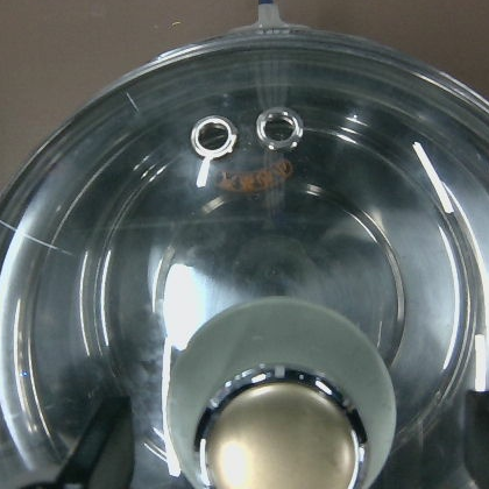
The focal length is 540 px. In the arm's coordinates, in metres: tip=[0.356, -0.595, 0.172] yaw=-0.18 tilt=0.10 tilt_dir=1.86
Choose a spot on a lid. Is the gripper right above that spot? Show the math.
Lid: pixel (304, 177)
Where the gripper would land: (294, 408)
Gap right in the picture ≈ 0.009 m
Gap up in the picture ≈ 0.075 m
Picture right, in the arm's axes = (cos(yaw), sin(yaw)) = (cos(-0.18), sin(-0.18)) = (0.984, -0.179)
Picture up, in the arm's axes = (-sin(yaw), cos(yaw)) = (0.179, 0.984)
Move = gap right * picture right + gap up * picture up = 0.009 * (0.984, -0.179) + 0.075 * (0.179, 0.984) = (0.022, 0.072) m
Goal = tip + move = (0.356, -0.595) + (0.022, 0.072) = (0.378, -0.523) m
Length of the move = sqrt(0.022^2 + 0.072^2) = 0.075 m
Lined up (within 0.02 m)? 0.075 >= 0.02, so no
